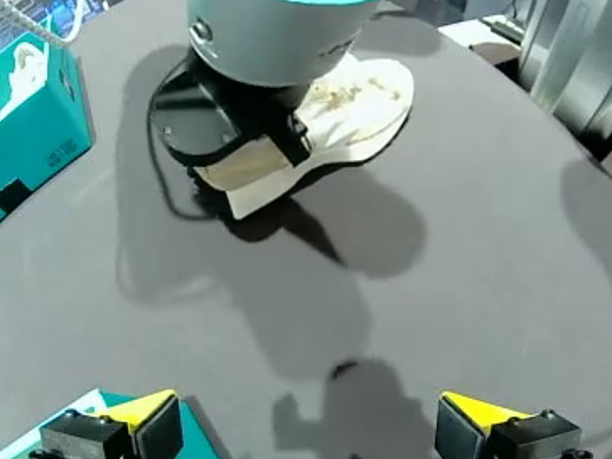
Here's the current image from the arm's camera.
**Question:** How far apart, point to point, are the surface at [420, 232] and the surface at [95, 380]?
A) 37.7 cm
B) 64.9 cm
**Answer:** A

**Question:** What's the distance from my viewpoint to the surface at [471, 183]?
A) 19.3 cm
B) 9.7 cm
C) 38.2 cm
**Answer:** C

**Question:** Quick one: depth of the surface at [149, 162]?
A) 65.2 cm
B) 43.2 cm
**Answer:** B

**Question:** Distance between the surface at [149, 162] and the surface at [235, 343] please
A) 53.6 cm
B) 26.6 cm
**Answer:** B

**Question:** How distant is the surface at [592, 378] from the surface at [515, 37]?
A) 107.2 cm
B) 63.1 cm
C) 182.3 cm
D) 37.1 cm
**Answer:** A

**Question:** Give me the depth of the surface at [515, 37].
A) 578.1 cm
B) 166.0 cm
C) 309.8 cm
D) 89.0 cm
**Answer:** D

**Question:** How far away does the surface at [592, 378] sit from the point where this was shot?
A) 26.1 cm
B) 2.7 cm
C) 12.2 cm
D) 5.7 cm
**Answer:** A

